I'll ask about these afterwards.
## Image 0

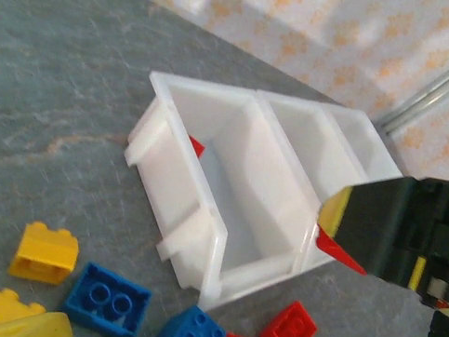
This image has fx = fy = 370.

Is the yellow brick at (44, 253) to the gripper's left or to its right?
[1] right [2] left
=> 2
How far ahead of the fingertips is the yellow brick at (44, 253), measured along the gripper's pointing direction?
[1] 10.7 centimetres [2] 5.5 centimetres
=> 1
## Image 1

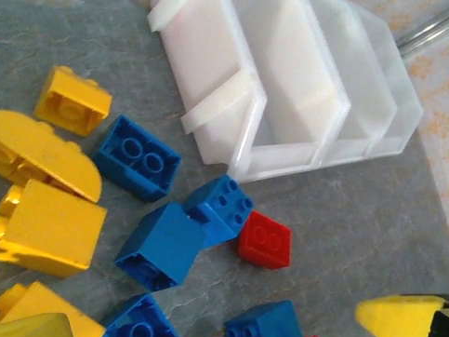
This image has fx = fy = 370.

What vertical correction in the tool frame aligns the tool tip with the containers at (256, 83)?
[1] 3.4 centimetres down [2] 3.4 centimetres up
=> 2
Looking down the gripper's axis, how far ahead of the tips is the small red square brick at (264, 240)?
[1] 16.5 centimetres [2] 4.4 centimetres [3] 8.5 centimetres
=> 1
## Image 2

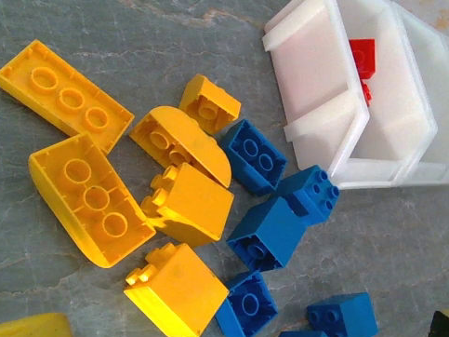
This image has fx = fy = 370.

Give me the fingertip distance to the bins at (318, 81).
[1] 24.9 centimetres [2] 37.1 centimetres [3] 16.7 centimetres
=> 1
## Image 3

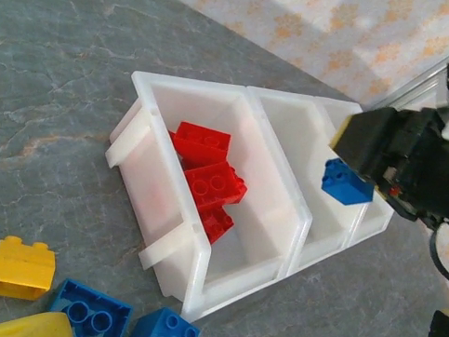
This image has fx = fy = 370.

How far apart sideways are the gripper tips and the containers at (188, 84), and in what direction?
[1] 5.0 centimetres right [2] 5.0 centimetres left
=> 2
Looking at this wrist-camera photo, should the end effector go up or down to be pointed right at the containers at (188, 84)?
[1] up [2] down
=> 1
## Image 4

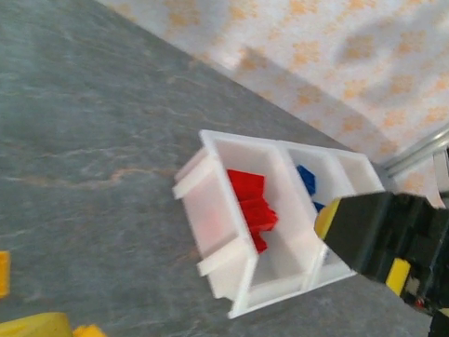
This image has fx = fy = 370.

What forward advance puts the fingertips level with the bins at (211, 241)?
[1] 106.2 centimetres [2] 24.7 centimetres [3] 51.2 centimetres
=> 2
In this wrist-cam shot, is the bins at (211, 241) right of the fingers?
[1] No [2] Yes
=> 1
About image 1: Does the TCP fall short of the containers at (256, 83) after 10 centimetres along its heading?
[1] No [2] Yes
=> 2
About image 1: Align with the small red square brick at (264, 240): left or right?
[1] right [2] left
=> 1
